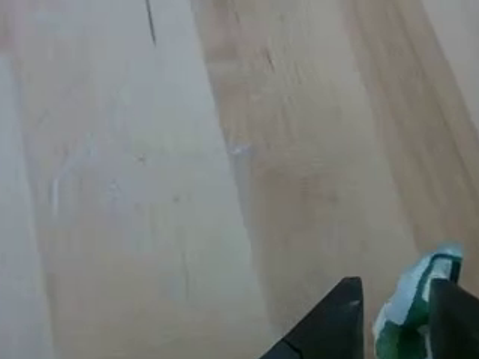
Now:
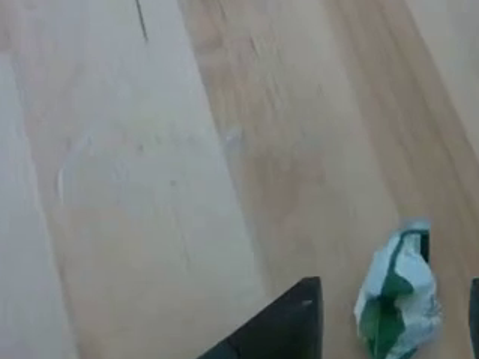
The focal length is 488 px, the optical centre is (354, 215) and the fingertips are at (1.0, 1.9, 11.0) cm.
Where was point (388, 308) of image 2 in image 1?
[411, 333]
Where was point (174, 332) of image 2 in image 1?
out of view
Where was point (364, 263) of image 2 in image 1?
[385, 284]
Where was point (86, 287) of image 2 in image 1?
[74, 306]
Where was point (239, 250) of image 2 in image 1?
[244, 272]
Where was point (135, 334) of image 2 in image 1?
out of view
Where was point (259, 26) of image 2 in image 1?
[275, 36]
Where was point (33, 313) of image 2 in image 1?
[15, 331]
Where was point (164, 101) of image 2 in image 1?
[171, 111]
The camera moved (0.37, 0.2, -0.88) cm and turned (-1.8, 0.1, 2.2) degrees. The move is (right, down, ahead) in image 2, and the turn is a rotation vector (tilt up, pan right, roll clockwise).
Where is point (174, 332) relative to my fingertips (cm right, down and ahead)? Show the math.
Same point in image 1: out of view, so can't triangulate
Depth ≈ 11.9 cm
Right of the camera = (x − centre x) × depth ÷ focal length = (174 − 354) × 11.9 ÷ 488 = -4.4 cm
Down from the camera = (y − centre y) × depth ÷ focal length = (332 − 215) × 11.9 ÷ 488 = 2.9 cm
From the fingertips = (right, down, depth) − fingertips = (-4.4, 2.9, 11.9) − (1.0, 1.9, 11.0) = (-5.4, 1.0, 0.9) cm
Between the fingers? no
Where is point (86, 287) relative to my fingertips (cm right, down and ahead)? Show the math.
Same point in image 1: (74, 306)
Lens distortion: small
Without the rotation = (74, 306) rotated by (1.8, -0.1, -2.2) degrees = (78, 301)
Shift in y = 301 − 287 = 14 px
Pixels from centre = 301 − 215 = 86 px
Depth = (focal length × move down − pixels from centre × move ahead) ÷ shift = (488 × 0.2 − 86 × (-0.88)) ÷ 14 = (97.6 − (-75.68)) ÷ 14 = 173.28 ÷ 14 = 12.4 cm
Right of the camera = (x − centre x) × depth ÷ focal length = (86 − 354) × 12.4 ÷ 488 = -6.8 cm
Down from the camera = (y − centre y) × depth ÷ focal length = (287 − 215) × 12.4 ÷ 488 = 1.8 cm
From the fingertips = (right, down, depth) − fingertips = (-6.8, 1.8, 12.4) − (1.0, 1.9, 11.0) = (-7.8, -0.1, 1.4) cm
Between the fingers? no
